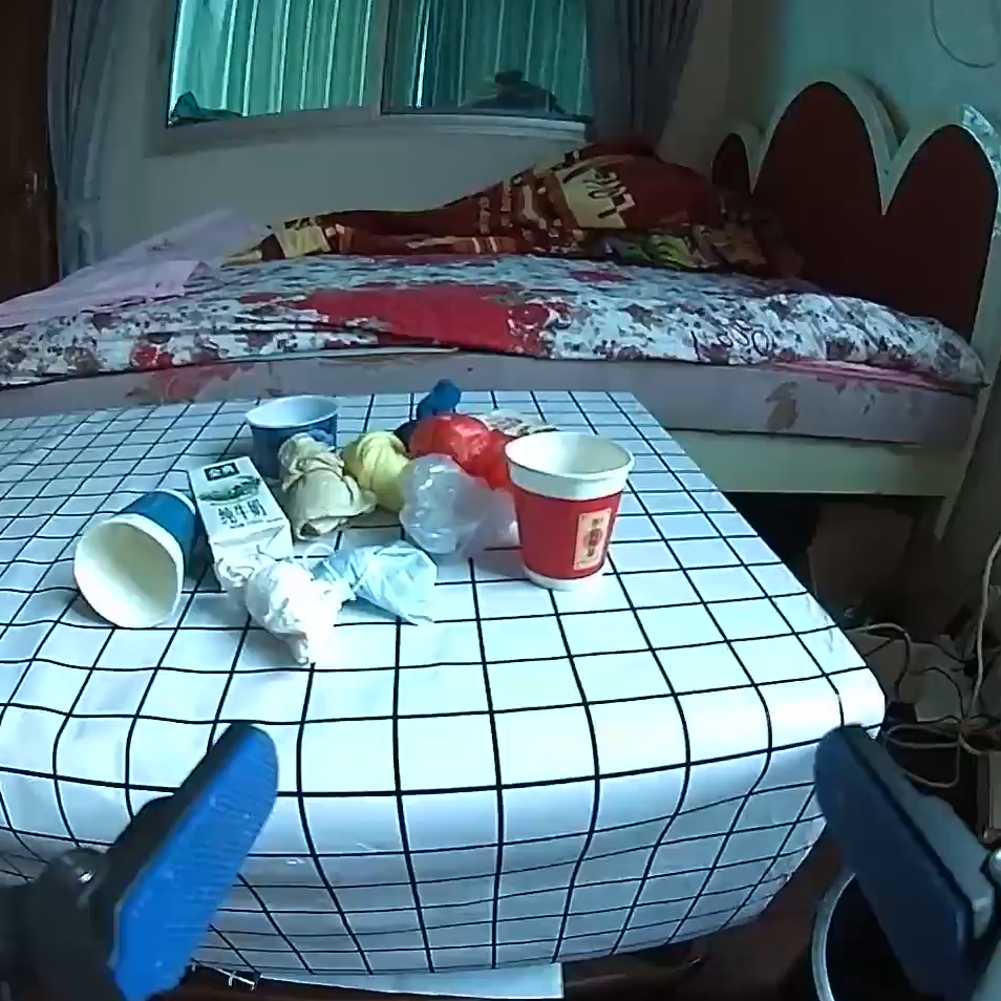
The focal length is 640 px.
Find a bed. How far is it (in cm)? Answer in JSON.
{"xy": [452, 323], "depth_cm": 75.7}
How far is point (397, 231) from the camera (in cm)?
153.5
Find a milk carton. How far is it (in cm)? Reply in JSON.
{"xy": [239, 508], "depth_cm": 37.8}
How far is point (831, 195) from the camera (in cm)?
126.3
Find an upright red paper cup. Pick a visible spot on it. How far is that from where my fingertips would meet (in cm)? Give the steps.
Where the fingertips would meet: pixel (537, 713), depth ≈ 13.1 cm
Upright red paper cup: pixel (569, 508), depth ≈ 35.2 cm
Ahead = object depth - fingertip depth = 35.2 - 13.1 = 22.1 cm
Right of the fingertips ≈ 1.7 cm
Down from the fingertips ≈ -5.5 cm
Straight-line distance = √(ahead² + right² + down²) = √(22.1² + 1.7² + (-5.5)²) = 22.8 cm
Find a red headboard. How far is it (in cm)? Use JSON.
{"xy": [873, 178], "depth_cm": 109.9}
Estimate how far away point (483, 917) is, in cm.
34.2
